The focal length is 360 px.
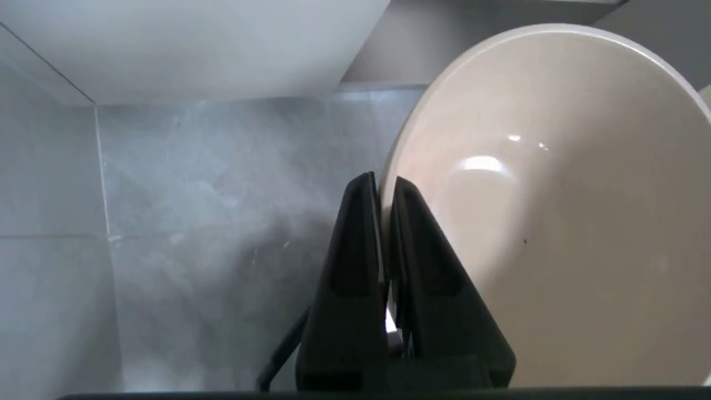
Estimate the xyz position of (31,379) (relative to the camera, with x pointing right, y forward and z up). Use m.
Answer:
(-0.355, 0.397, -0.192)

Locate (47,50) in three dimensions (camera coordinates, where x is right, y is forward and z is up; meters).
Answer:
(-0.350, 0.409, 0.176)

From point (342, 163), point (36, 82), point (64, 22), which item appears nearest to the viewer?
point (64, 22)

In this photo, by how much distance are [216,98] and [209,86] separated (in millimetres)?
62

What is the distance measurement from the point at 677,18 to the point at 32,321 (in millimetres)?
900

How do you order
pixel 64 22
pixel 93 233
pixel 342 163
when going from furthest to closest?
1. pixel 342 163
2. pixel 93 233
3. pixel 64 22

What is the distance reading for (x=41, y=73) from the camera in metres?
0.46

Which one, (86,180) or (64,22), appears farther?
(86,180)

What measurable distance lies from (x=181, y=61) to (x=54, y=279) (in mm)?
329

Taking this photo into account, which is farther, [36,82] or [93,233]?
[93,233]

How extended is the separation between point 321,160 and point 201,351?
449mm

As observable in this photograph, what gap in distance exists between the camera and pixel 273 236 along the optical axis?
29.48 inches

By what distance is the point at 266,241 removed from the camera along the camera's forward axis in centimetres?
74.3

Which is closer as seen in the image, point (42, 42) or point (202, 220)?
point (42, 42)

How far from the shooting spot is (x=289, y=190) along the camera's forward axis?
2.515 feet

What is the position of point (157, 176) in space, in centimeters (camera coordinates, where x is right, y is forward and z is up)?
(-37.6, 68.8, 5.6)

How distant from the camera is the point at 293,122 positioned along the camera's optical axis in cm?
78.1

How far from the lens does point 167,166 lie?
2.282 ft

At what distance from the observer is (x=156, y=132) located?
69.3cm

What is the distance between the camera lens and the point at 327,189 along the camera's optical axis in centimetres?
79.2

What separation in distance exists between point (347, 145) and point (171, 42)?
437mm

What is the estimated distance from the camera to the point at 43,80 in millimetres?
472

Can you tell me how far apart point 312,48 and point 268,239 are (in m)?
0.39
